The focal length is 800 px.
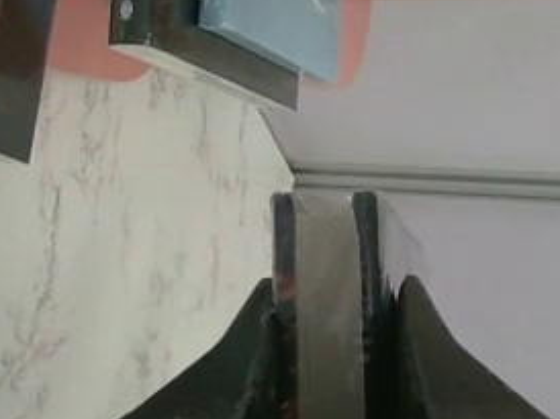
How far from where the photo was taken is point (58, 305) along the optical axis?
1.933ft

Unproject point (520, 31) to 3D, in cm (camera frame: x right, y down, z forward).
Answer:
(23.0, -17.0, 74.5)

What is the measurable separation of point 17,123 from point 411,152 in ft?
2.117

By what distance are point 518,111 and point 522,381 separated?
1.007 feet

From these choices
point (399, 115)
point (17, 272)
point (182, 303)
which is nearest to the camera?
point (17, 272)

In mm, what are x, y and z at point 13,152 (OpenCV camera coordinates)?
(-134, -29, 417)

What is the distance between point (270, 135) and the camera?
0.972m

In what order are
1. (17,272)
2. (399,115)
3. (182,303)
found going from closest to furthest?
(17,272) → (182,303) → (399,115)

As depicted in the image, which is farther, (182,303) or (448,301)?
(448,301)

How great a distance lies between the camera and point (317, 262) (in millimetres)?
116

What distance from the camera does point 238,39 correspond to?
31.3 centimetres

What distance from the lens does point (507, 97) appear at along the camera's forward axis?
2.768 feet

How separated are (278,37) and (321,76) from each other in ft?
0.210

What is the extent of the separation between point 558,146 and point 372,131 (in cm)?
22.0

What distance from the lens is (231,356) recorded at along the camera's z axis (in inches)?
4.08

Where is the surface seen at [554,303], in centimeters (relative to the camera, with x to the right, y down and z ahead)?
(32.6, 11.2, 92.5)

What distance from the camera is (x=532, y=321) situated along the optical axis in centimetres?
92.3

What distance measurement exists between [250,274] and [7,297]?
0.426 metres

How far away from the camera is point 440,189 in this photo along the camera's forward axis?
1.022m

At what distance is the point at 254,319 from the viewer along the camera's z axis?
0.393ft

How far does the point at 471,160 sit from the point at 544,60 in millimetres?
224

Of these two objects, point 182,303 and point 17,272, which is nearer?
point 17,272
